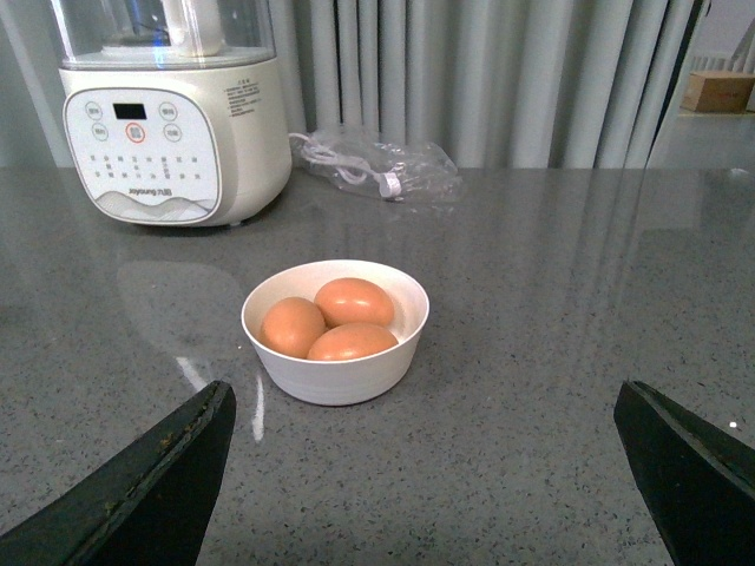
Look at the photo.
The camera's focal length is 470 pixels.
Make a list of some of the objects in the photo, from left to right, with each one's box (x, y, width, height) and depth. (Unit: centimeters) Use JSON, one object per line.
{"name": "white bowl", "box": [241, 259, 188, 147], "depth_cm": 26.3}
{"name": "brown egg", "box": [258, 297, 69, 61], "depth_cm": 28.8}
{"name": "white power cable", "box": [289, 133, 112, 65], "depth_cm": 62.6}
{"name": "clear plastic bag", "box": [290, 125, 174, 78], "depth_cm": 63.1}
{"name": "brown egg", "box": [307, 323, 91, 38], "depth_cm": 27.1}
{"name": "brown egg", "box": [314, 277, 80, 51], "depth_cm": 31.7}

